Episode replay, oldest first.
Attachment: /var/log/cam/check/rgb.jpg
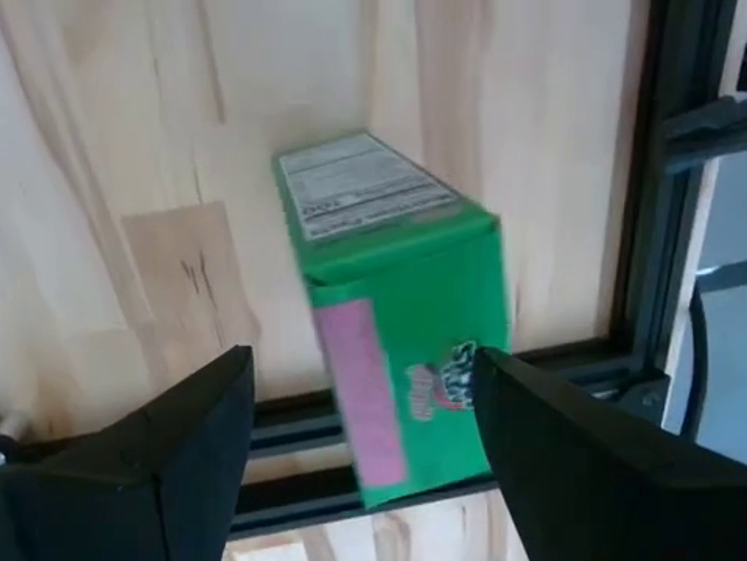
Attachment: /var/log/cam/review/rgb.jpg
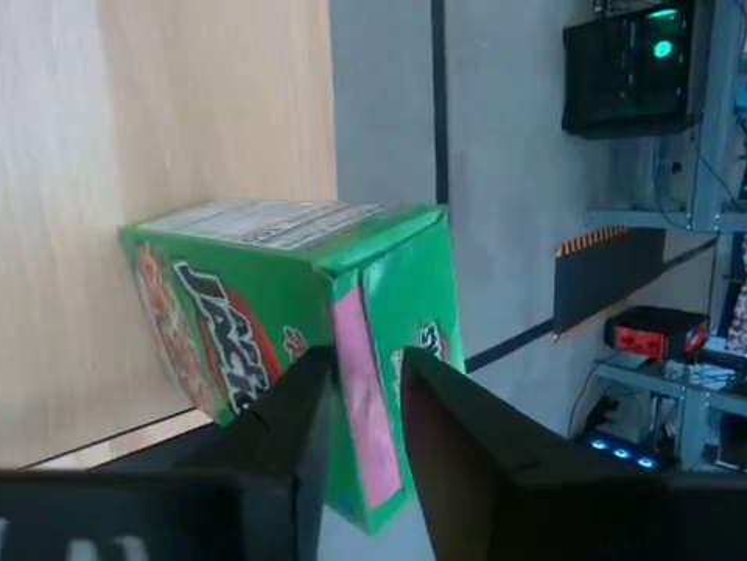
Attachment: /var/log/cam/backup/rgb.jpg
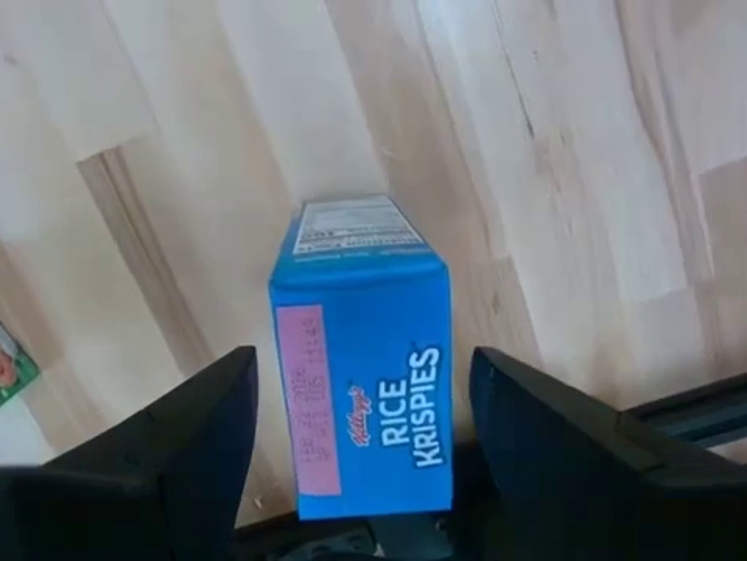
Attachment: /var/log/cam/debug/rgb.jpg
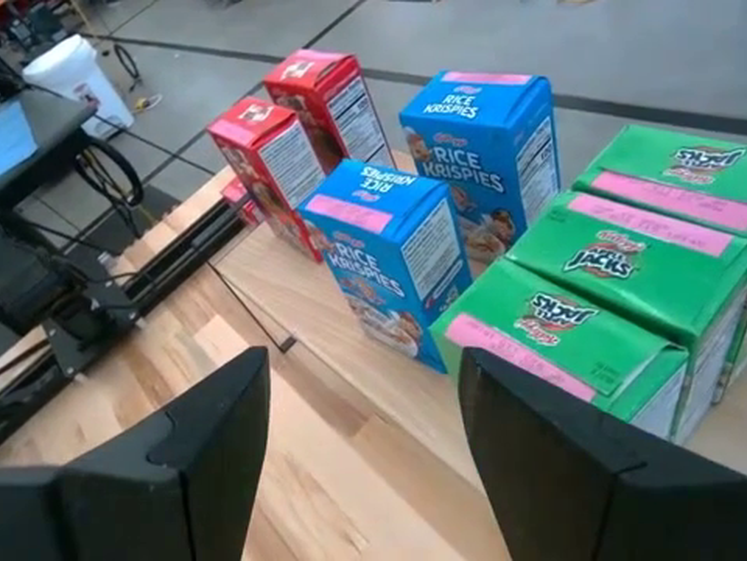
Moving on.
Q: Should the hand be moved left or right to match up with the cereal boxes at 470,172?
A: right
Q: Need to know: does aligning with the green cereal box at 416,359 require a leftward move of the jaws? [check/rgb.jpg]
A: no
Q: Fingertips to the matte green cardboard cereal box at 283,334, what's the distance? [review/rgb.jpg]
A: 25 millimeters
